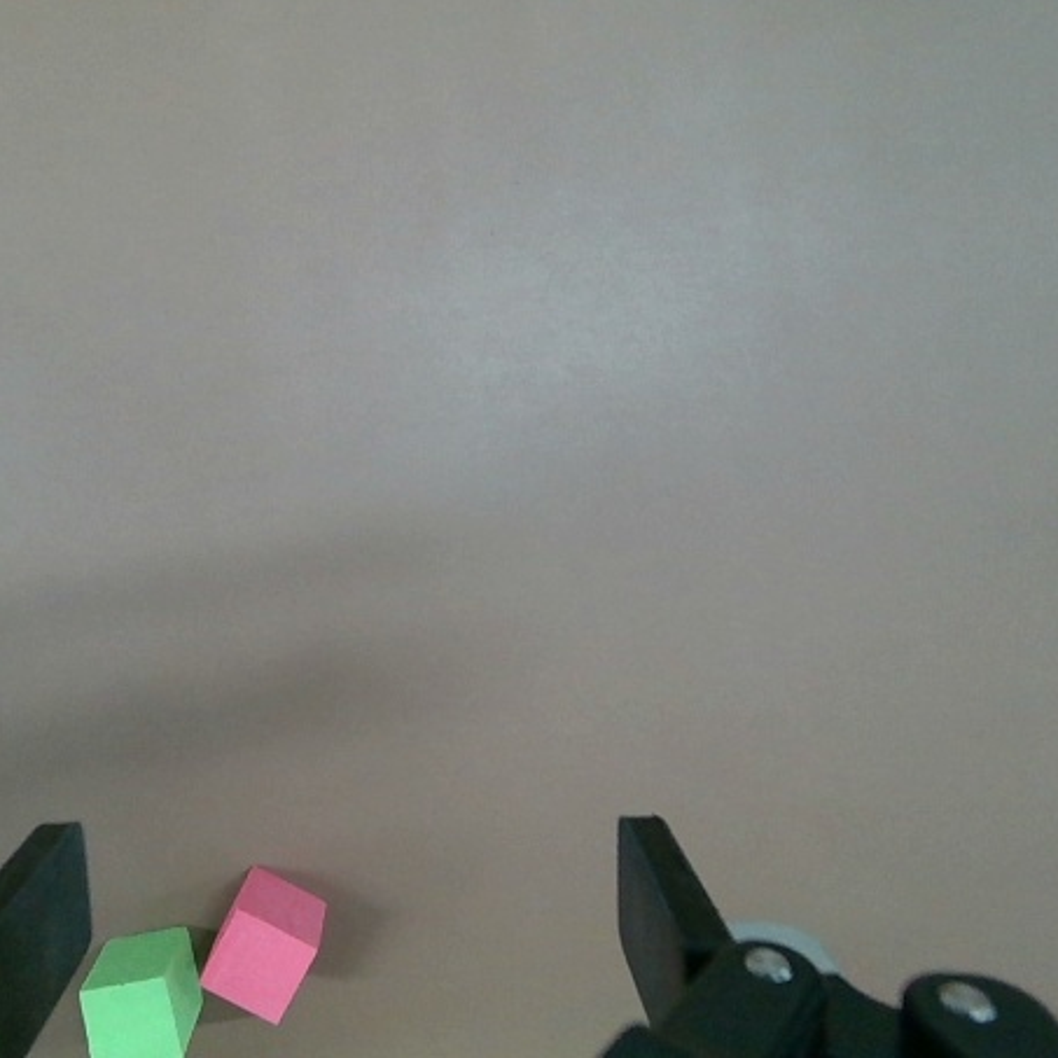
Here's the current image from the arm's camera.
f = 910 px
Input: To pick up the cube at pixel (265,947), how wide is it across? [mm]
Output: 62 millimeters
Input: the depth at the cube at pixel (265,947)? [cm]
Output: 58.4 centimeters
